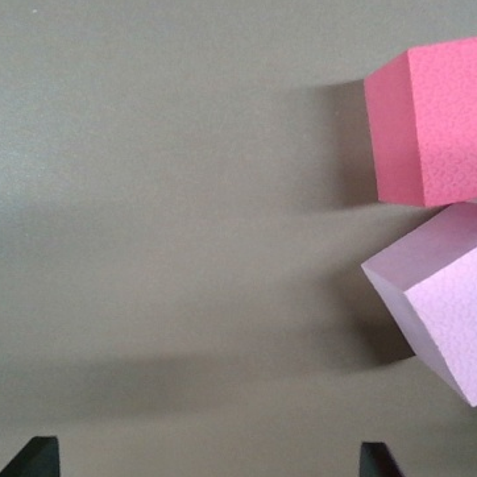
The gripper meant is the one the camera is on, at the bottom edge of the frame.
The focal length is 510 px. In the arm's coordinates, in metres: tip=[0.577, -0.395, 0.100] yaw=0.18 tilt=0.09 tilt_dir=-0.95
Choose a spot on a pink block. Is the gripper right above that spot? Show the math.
Pink block: at (471, 116)
Spot straight below the gripper: (215, 360)
Error right in the image: about 0.101 m
Error up in the image: about 0.114 m
Image right, in the arm's axes = (cos(yaw), sin(yaw)) = (cos(0.18), sin(0.18)) = (0.984, 0.179)
Image up, in the arm's axes = (-sin(yaw), cos(yaw)) = (-0.179, 0.984)
Move = error right * image right + error up * image up = 0.101 * (0.984, 0.179) + 0.114 * (-0.179, 0.984) = (0.079, 0.130) m
Target = tip + move = (0.577, -0.395) + (0.079, 0.130) = (0.656, -0.265) m
Length of the move = sqrt(0.079^2 + 0.130^2) = 0.152 m
Lined up (within 0.02 m)? 0.152 >= 0.02, so no
